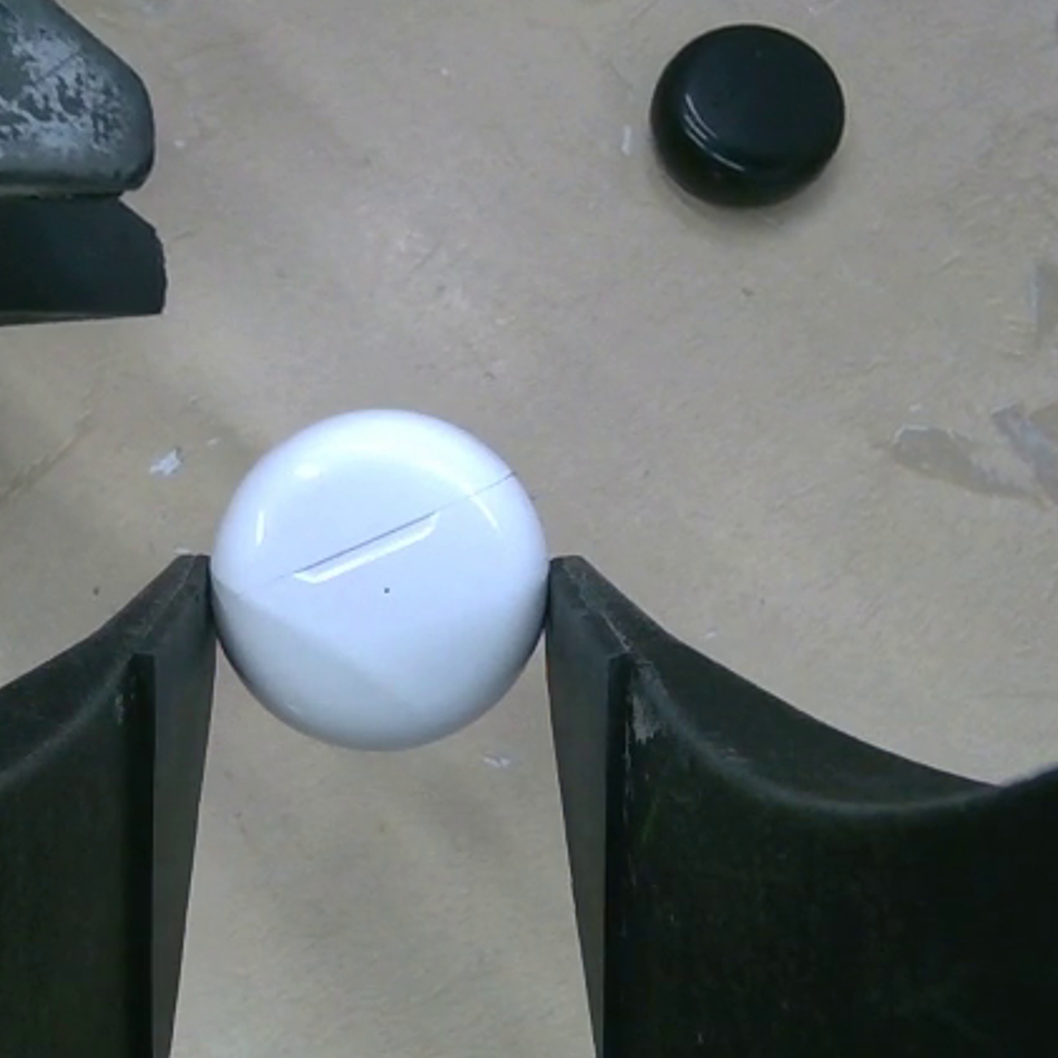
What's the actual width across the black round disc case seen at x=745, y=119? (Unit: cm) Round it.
Looks like 5 cm.
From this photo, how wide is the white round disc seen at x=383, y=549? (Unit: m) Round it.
Roughly 0.05 m.
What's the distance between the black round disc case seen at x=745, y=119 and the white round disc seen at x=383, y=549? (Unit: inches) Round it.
approx 7 in
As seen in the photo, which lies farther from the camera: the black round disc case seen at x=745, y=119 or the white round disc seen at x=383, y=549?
The black round disc case is the farther one.
